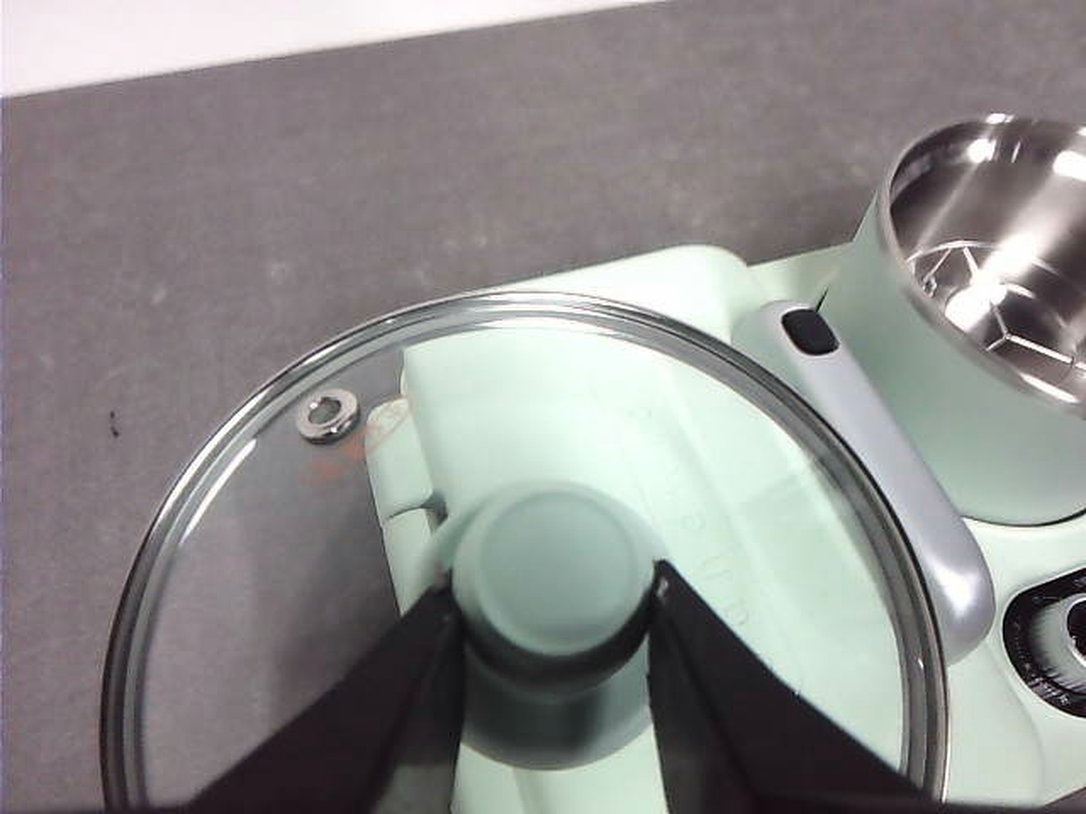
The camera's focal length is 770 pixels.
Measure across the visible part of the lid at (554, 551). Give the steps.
True size ~ 15.3 cm
Opposite edges: (141, 551), (908, 551)
Size in the image = 908 - 141 = 767 px
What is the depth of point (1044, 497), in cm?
30.6
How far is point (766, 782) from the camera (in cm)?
6.8
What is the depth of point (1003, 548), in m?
0.318
